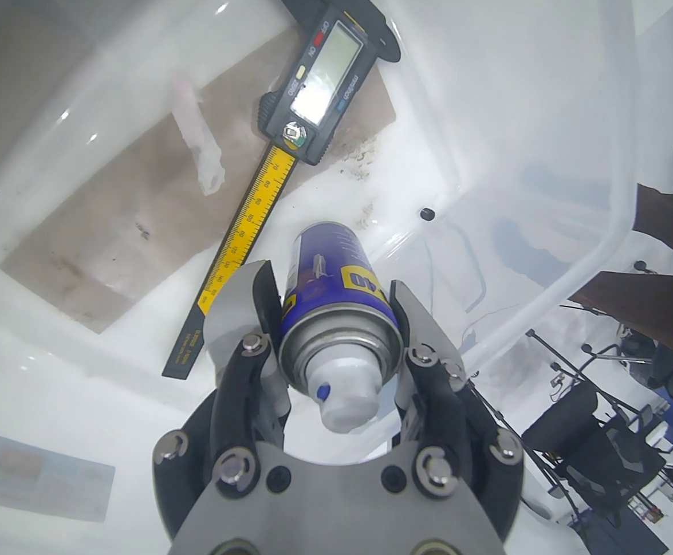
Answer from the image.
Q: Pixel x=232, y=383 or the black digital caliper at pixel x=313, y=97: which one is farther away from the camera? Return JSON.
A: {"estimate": "black digital caliper at pixel x=313, y=97"}
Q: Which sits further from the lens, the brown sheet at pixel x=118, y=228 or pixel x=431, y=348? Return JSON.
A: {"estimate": "brown sheet at pixel x=118, y=228"}
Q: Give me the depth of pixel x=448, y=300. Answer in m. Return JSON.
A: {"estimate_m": 0.157}
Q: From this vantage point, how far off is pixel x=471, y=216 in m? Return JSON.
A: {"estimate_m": 0.184}
